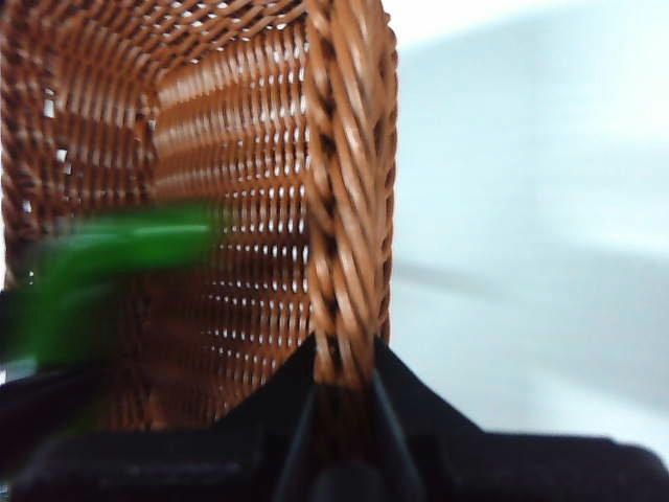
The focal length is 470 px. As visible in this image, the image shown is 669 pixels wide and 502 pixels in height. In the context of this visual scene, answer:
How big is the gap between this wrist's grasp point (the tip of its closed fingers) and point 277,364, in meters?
0.073

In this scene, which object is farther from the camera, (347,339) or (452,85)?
(452,85)

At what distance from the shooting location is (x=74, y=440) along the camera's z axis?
0.057 metres

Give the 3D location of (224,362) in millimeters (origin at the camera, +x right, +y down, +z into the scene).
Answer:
(-52, 50, 208)

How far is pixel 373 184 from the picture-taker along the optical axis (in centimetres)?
10.6

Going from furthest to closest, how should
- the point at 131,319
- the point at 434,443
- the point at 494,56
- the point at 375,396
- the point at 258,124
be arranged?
the point at 494,56
the point at 131,319
the point at 258,124
the point at 375,396
the point at 434,443

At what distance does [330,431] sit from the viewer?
10.3cm

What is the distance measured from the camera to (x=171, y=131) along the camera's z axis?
0.237m

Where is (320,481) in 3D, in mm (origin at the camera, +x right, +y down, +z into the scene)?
(-4, 41, 83)

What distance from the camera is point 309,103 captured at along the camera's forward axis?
0.347ft

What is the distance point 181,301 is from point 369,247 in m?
0.154

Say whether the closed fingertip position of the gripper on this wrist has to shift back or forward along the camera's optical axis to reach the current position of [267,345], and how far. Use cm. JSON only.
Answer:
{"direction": "forward", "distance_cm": 7.0}

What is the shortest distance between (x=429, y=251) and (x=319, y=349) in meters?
0.187

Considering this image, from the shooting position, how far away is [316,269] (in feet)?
0.341

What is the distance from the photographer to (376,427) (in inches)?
3.85

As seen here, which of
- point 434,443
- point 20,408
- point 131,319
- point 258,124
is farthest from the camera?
point 131,319

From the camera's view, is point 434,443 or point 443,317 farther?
point 443,317

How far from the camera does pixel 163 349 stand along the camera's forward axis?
0.236m

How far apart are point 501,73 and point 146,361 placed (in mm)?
256

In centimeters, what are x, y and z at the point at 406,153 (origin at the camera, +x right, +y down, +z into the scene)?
(4.1, -6.3, 30.7)

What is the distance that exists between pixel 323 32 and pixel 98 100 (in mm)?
175

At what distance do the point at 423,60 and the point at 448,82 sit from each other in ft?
0.093

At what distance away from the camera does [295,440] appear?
0.260 feet

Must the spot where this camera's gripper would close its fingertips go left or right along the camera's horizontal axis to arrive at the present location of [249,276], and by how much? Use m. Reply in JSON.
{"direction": "left", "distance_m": 0.041}

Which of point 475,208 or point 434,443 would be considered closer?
point 434,443

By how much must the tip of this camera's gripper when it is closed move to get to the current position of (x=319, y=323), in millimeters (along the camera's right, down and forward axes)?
(-6, -13, -19)

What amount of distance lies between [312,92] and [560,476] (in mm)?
86
